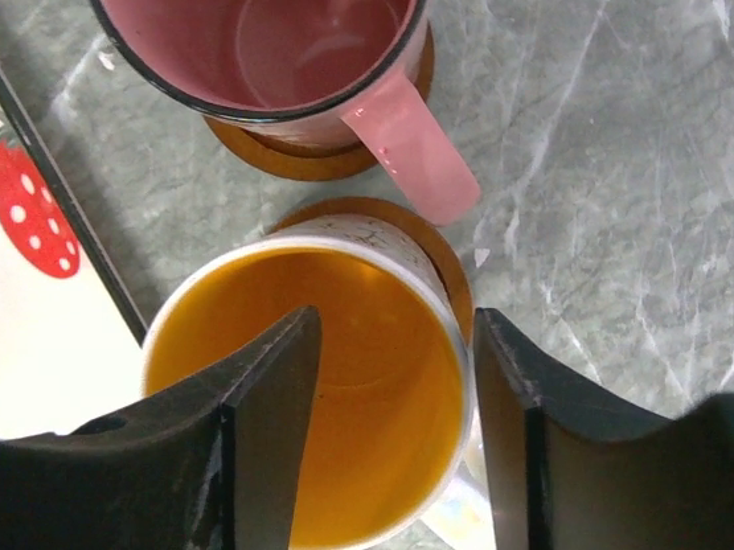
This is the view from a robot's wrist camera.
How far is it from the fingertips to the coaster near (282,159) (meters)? 0.14 m
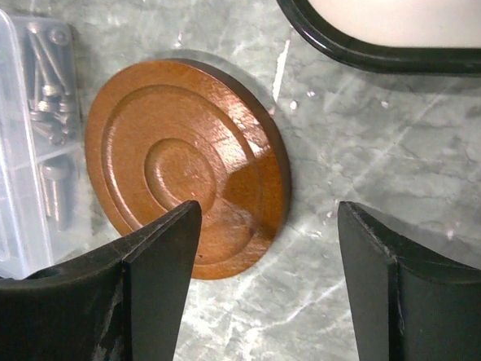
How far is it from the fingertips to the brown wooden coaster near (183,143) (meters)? 0.05 m
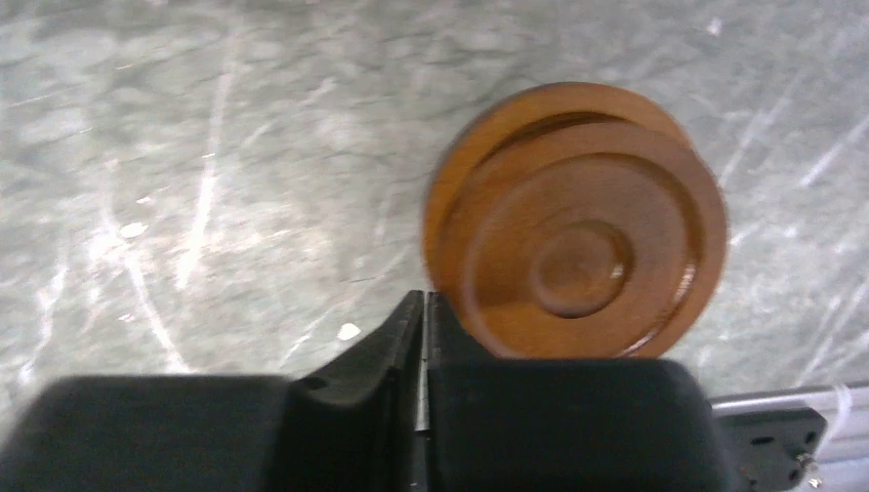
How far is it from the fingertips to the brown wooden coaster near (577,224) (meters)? 0.06 m
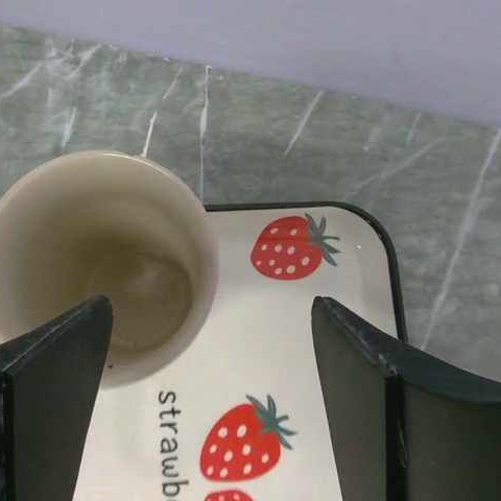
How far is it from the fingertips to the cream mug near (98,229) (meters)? 0.11 m
